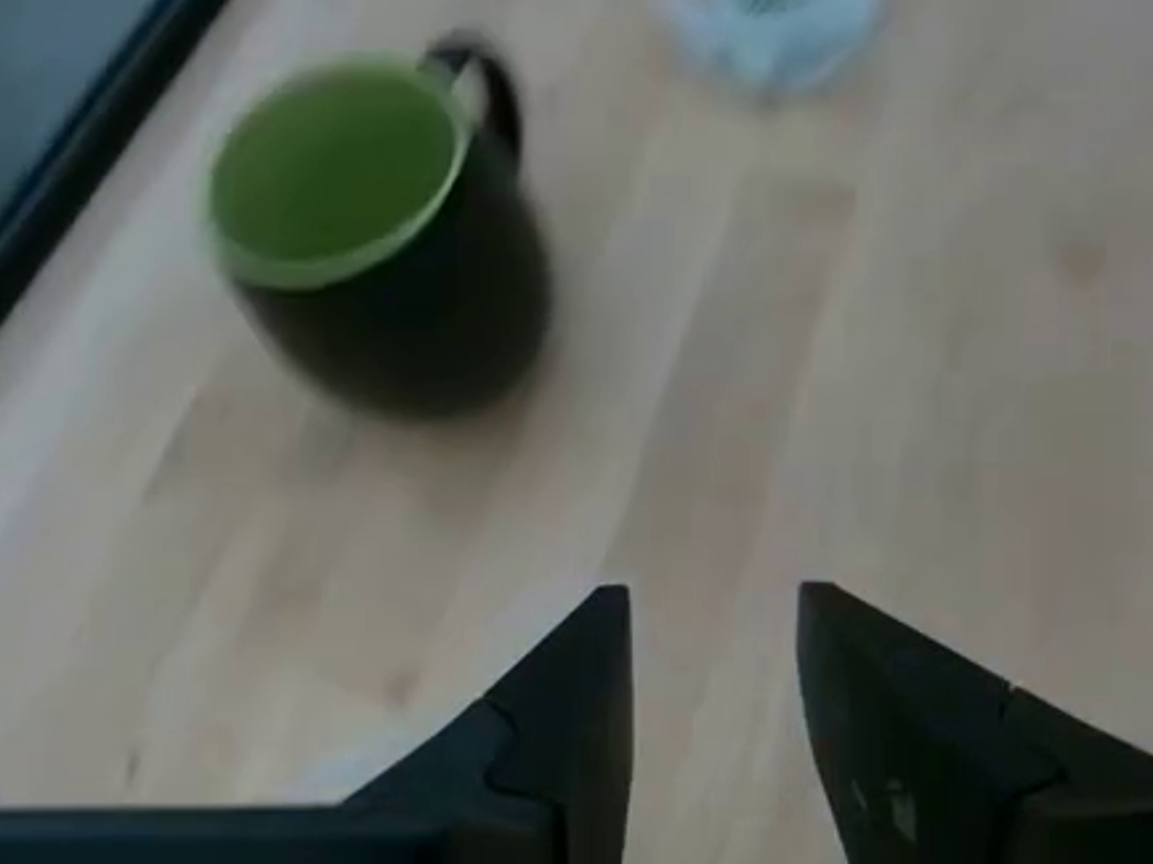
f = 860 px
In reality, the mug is 0.09 m wide.
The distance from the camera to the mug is 0.29 m.
